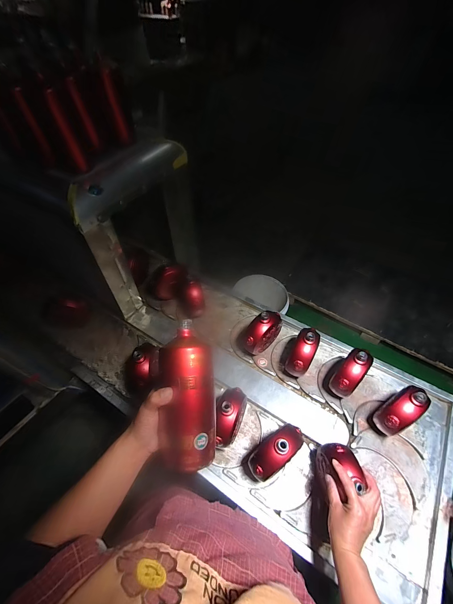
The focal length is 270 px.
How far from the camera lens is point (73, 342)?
0.86m

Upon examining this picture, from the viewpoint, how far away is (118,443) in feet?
1.24

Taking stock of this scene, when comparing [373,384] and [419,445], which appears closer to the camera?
[419,445]

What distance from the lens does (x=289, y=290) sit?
1.78 m

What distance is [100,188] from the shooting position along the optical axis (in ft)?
2.13

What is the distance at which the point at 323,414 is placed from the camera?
2.350ft

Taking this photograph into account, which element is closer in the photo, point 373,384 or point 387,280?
point 373,384

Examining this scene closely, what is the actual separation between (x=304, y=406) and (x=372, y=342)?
1.07 metres

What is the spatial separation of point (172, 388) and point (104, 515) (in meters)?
0.19

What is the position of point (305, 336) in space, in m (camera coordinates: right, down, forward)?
(0.213, 0.094, 0.720)

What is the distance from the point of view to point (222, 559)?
0.30 m

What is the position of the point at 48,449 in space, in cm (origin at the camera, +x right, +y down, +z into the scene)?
(-83.0, 68.5, 122.0)

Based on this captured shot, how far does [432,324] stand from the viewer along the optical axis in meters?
1.50

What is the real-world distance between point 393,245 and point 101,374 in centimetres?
170.1

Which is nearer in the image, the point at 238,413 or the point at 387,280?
the point at 238,413

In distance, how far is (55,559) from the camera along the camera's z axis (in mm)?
200

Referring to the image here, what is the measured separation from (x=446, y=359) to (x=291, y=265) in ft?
3.32

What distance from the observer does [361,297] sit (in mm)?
1697

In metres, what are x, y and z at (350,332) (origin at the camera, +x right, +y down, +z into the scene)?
(0.766, 0.191, 1.654)

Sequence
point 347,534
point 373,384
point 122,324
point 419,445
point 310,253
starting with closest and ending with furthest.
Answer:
point 347,534, point 419,445, point 373,384, point 122,324, point 310,253

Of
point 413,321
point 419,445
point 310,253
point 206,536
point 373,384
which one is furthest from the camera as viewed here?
point 310,253

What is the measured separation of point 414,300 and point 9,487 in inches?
87.04

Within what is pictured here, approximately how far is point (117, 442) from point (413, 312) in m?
1.71
